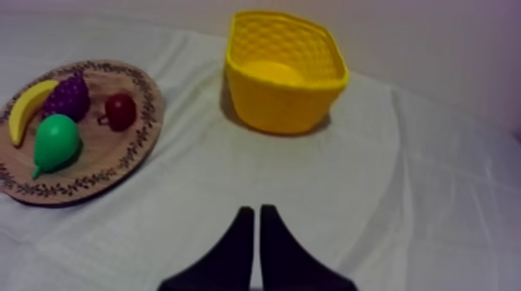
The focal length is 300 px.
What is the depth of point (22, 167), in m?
0.314
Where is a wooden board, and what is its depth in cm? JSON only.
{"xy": [115, 152], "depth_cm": 36.6}
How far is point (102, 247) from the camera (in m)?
0.284
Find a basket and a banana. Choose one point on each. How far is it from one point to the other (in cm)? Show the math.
Basket: at (286, 70), depth ≈ 57.3 cm
Banana: at (29, 102), depth ≈ 36.0 cm
Offset across the image ≈ 41.7 cm
Depth offset = 57.3 − 36.0 = 21.3 cm
Total distance = √(offset across the image² + depth offset²) = √(41.7² + 21.3²) = 46.8 cm
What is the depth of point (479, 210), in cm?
43.0
